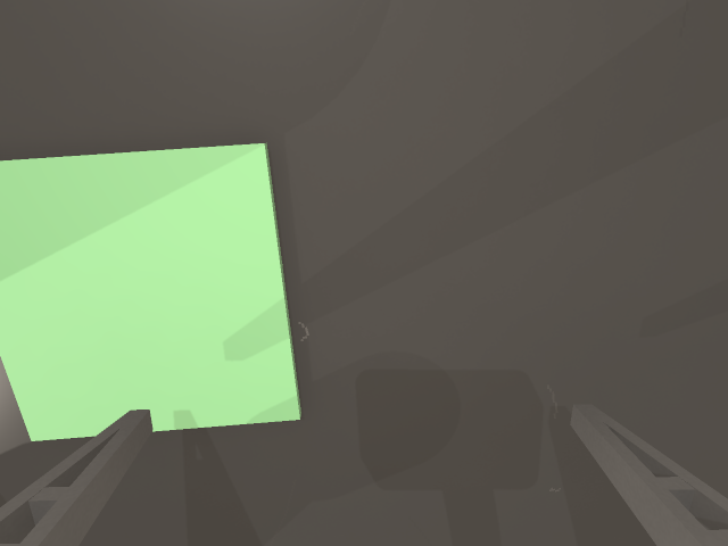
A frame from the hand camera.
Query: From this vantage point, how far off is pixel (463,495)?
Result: approximately 13.3 cm
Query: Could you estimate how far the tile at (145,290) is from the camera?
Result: approximately 10.5 cm
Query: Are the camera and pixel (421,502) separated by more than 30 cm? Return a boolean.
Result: false
